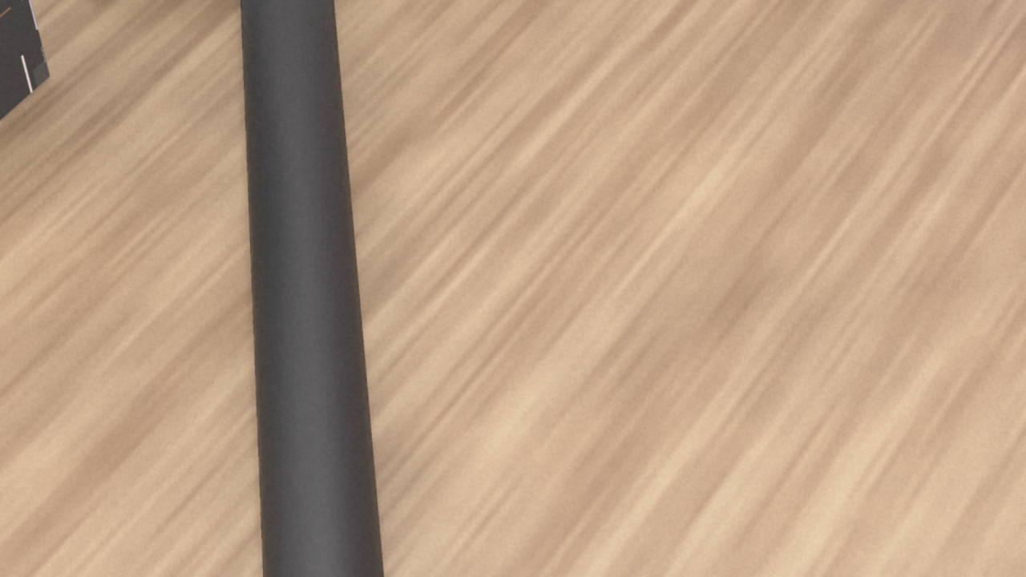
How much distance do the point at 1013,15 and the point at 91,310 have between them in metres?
0.26

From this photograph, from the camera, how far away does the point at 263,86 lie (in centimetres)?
53.5

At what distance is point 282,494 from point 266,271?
66 millimetres

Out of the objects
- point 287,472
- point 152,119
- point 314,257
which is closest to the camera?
point 287,472

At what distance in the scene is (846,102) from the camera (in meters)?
0.56

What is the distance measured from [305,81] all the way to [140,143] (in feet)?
0.17

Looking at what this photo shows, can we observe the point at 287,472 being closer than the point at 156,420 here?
Yes

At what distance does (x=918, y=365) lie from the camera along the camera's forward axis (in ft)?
1.63

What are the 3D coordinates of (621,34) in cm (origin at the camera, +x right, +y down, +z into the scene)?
(2.9, -6.9, 58.0)

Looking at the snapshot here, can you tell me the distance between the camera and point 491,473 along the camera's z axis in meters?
0.48

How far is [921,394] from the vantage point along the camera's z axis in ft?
1.61

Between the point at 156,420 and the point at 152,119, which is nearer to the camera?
the point at 156,420

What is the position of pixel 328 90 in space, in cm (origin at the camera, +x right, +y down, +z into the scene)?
(-4.6, -5.0, 53.7)

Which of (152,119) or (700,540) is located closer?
(700,540)

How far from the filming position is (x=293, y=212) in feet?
1.64

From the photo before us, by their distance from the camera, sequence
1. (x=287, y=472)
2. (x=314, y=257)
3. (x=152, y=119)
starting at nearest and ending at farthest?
(x=287, y=472), (x=314, y=257), (x=152, y=119)

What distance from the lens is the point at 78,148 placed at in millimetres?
557

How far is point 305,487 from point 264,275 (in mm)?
66

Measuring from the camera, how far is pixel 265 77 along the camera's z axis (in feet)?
1.76

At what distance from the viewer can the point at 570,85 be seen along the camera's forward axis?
0.57m

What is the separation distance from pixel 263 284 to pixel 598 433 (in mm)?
84

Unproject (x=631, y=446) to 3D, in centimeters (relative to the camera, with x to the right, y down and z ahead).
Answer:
(2.7, 3.6, 48.2)

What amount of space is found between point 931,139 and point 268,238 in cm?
17.3
